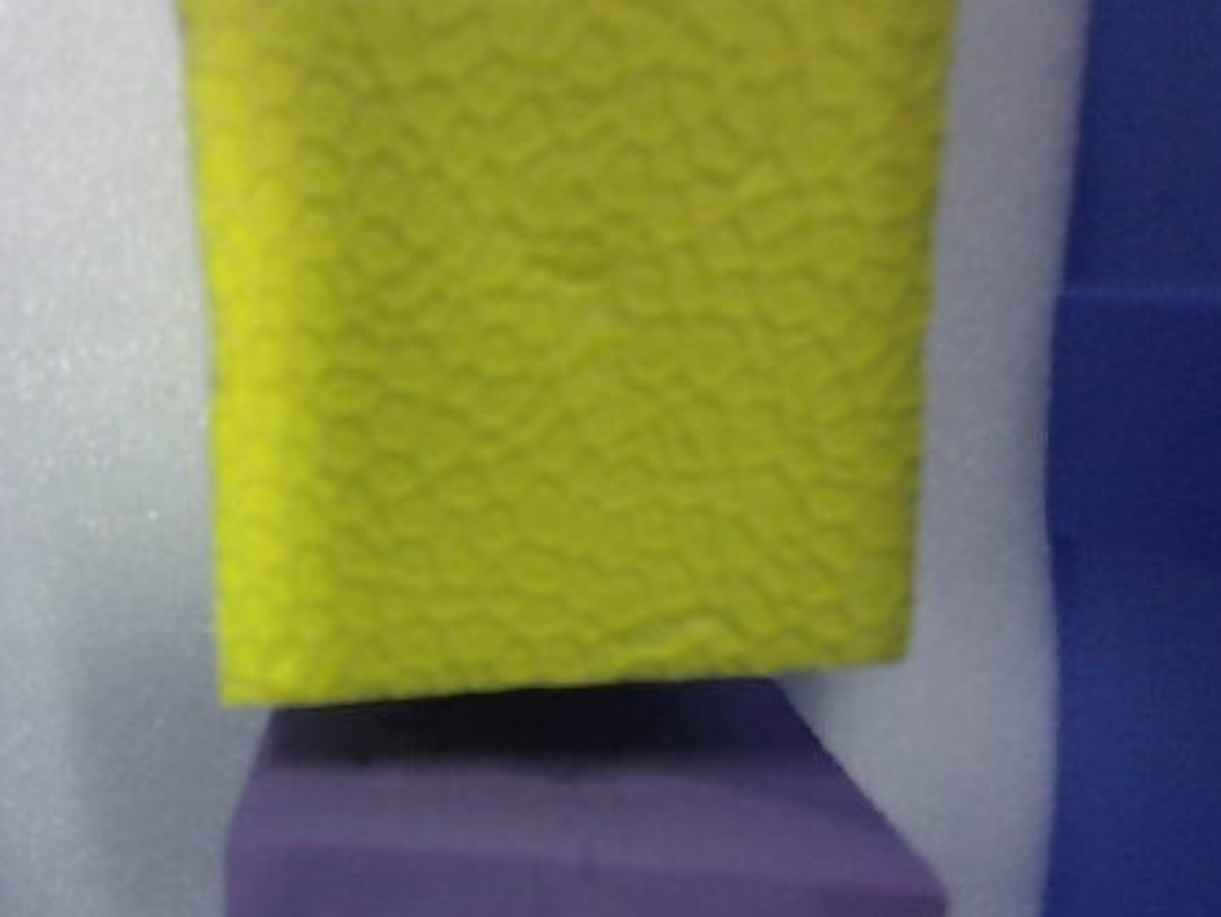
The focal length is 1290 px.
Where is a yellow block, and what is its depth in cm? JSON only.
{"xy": [567, 213], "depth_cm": 9.9}
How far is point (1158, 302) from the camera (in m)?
0.150
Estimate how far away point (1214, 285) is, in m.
0.142
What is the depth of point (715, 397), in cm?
10.3
